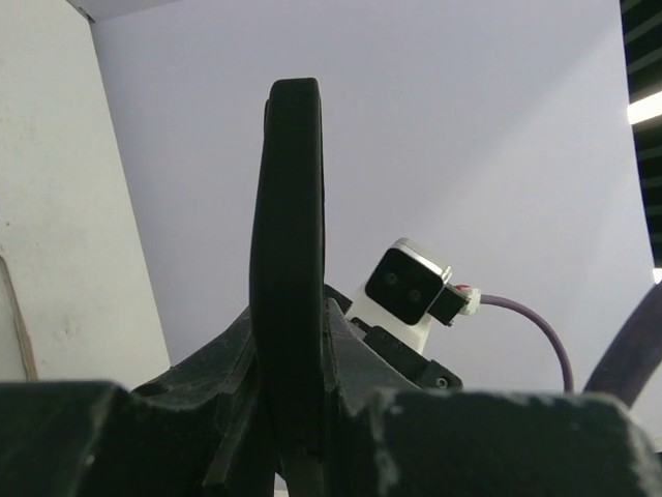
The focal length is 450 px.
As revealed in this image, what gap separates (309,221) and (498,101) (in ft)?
2.793

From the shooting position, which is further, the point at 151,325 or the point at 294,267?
the point at 151,325

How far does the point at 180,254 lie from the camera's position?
2.590ft

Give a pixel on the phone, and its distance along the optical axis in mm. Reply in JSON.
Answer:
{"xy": [289, 238], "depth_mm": 78}

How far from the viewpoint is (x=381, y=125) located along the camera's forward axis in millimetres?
813

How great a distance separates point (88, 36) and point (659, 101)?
2.524 metres

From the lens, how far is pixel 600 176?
0.849m

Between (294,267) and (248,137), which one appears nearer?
(294,267)

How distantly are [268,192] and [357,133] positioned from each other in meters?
0.756

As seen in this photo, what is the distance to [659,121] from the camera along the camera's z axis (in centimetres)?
235.6

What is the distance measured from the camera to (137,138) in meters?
0.785

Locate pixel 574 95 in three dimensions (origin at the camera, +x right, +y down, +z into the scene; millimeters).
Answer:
(449, -282, 842)

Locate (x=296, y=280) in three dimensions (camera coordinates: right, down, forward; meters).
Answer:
(-0.006, 0.005, 0.076)

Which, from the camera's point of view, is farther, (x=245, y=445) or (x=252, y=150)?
(x=252, y=150)

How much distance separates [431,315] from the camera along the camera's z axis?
0.286m

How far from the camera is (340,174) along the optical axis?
0.808 metres

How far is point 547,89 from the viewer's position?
836mm

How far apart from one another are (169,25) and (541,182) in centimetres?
73.6
